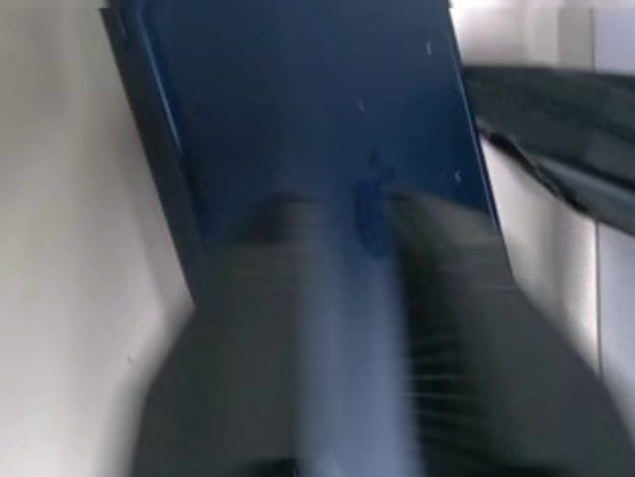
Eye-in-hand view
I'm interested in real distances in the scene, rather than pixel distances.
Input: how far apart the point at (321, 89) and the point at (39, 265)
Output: 0.050m.
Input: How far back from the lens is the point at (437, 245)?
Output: 0.086m.
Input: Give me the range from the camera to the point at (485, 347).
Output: 0.072m.
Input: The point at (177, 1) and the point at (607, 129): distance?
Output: 0.099m.
